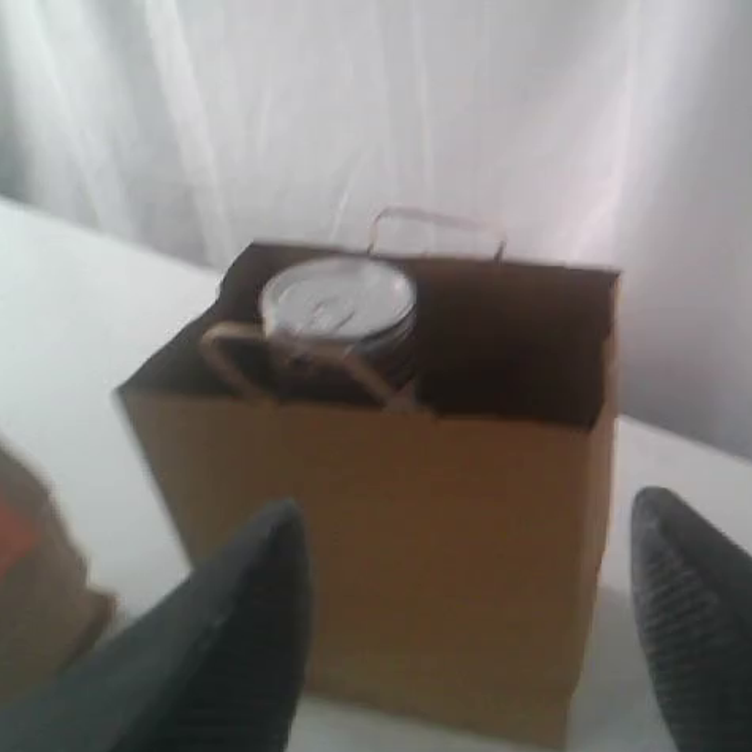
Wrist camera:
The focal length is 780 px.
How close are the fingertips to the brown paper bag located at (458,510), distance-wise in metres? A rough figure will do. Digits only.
0.23
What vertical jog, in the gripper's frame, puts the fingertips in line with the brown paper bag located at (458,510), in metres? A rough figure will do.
down 0.11
